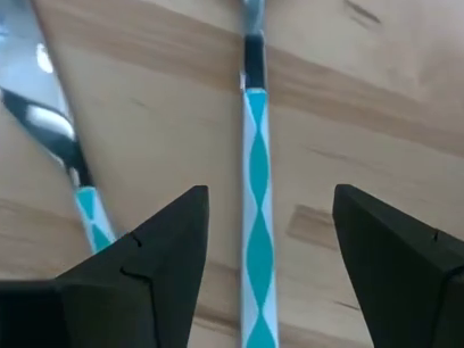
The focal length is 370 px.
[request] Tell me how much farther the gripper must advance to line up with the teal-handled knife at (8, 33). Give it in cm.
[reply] 1.8
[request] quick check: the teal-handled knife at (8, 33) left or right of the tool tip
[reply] left
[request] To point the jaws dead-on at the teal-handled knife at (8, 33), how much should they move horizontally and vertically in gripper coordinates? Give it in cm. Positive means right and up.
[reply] -8.1, 4.8
